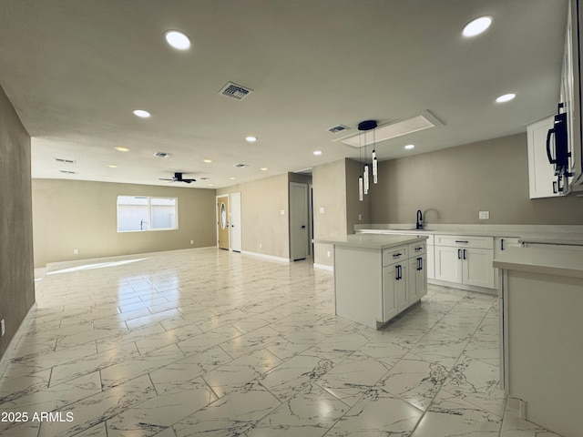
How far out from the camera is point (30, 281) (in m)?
3.33

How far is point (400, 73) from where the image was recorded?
2154mm

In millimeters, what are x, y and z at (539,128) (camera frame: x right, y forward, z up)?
(3264, 3289, 1180)

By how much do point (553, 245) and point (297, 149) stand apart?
3649 mm

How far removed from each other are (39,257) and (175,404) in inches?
321

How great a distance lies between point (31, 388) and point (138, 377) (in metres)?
0.72

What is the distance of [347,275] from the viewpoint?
9.46 ft

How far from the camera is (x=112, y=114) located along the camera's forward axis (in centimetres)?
286

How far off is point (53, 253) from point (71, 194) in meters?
1.74

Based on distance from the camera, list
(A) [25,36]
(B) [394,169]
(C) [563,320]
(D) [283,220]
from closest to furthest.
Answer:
1. (C) [563,320]
2. (A) [25,36]
3. (B) [394,169]
4. (D) [283,220]

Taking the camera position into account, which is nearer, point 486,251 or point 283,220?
point 486,251

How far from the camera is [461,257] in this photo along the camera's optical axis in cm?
387

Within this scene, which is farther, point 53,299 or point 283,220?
point 283,220

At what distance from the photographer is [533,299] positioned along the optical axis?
1.41 m

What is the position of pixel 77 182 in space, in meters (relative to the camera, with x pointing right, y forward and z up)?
(-6.34, 7.43, 1.07)

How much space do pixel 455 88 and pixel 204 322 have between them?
361cm

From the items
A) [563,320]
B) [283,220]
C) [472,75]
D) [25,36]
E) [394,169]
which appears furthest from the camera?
[283,220]

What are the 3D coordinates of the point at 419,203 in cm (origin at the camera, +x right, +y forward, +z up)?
(258, 505, 30)

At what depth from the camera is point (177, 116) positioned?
9.70ft

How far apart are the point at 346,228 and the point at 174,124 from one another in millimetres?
3677

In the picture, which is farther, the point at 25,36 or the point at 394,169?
the point at 394,169

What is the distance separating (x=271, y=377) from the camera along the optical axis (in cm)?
184

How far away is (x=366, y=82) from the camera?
229 cm
